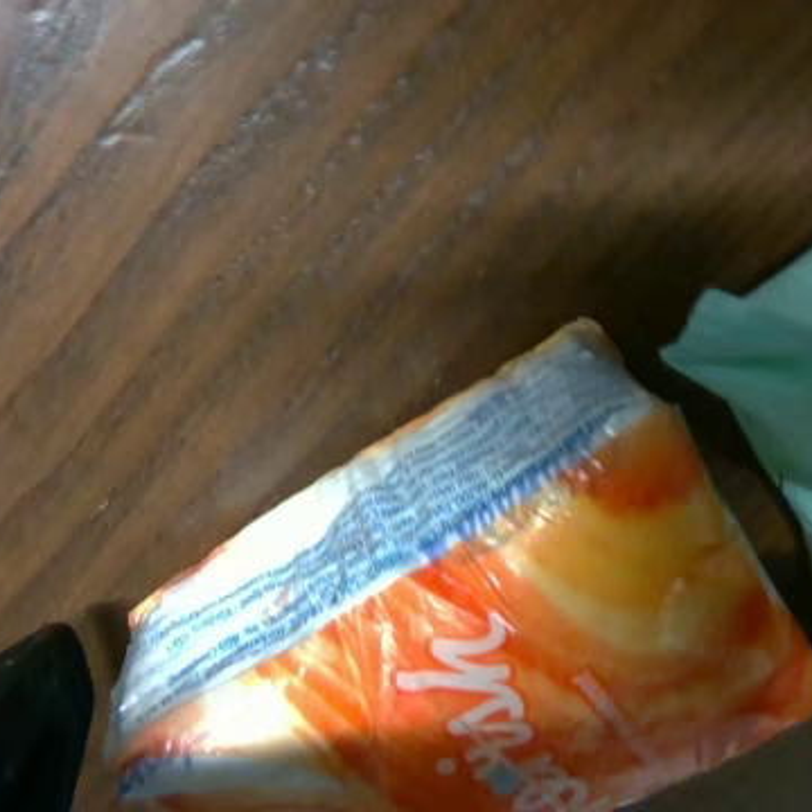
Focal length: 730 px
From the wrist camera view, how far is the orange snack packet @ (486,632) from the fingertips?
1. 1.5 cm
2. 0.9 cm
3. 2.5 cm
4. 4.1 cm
3.
